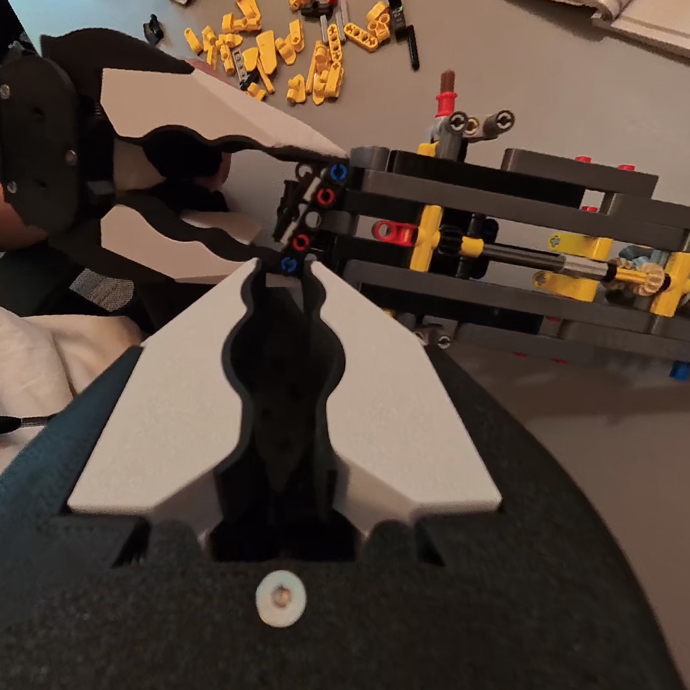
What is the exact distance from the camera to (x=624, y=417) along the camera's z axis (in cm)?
22.9

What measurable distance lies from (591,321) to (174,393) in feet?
0.485

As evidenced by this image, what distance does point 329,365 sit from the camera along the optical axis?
0.337 ft

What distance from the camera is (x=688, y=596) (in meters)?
0.218

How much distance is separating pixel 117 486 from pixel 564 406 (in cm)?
22.5

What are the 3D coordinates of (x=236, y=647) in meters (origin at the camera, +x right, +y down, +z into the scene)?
(-0.012, 0.032, 0.048)

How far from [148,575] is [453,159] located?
0.466 feet

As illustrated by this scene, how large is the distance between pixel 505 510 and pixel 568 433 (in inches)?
7.38

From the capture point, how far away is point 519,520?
0.223ft

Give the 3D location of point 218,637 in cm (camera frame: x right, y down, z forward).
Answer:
(-1.4, 3.2, 4.8)

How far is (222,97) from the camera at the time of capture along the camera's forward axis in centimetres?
13.8

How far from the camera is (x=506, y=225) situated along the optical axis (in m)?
0.245

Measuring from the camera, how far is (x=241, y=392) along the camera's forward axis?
8.3 centimetres

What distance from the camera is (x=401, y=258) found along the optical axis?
0.153 meters

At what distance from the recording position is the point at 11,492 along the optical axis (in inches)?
2.41

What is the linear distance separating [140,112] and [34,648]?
164mm

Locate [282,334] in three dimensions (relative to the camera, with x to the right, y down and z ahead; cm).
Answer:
(-4.1, -0.8, 26.3)
